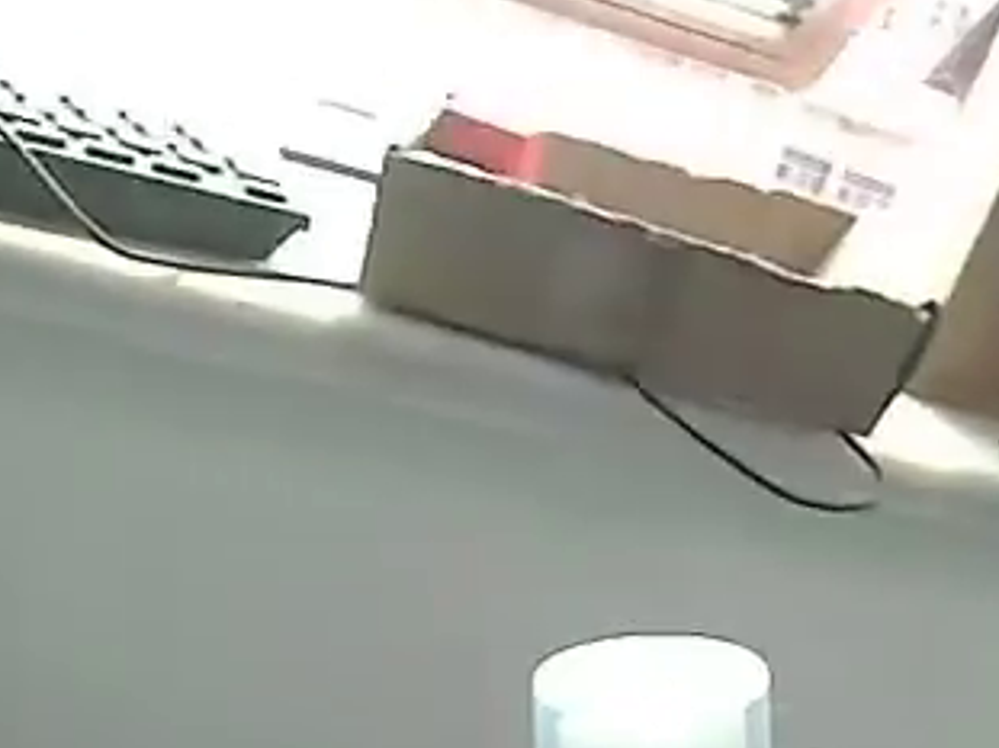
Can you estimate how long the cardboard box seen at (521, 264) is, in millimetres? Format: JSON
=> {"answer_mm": 179}
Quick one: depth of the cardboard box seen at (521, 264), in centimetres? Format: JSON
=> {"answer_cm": 45.8}
